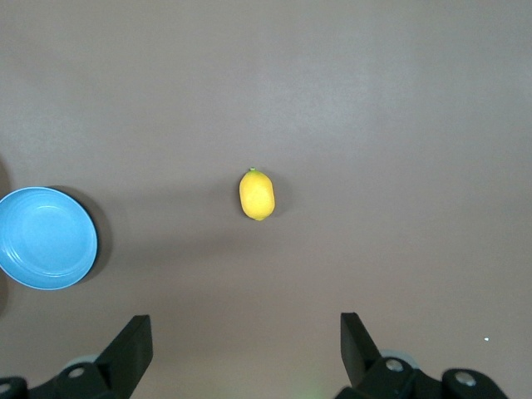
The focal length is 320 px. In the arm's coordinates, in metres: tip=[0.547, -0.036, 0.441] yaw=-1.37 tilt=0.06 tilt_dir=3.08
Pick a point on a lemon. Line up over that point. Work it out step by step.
Lemon: pixel (258, 199)
Spot straight below the gripper: (262, 198)
Error right in the image: about -0.008 m
Error up in the image: about -0.004 m
Image right, in the arm's axes = (cos(yaw), sin(yaw)) = (cos(-1.37), sin(-1.37)) = (0.199, -0.980)
Image up, in the arm's axes = (-sin(yaw), cos(yaw)) = (0.980, 0.199)
Move = error right * image right + error up * image up = -0.008 * (0.199, -0.980) + (-0.004) * (0.980, 0.199) = (-0.006, 0.007) m
New position = tip + move = (0.547, -0.036) + (-0.006, 0.007) = (0.541, -0.029) m
Length of the move = sqrt((-0.006)^2 + 0.007^2) = 0.009 m
Lined up before the move (within 0.02 m)? 0.009 < 0.02, so yes
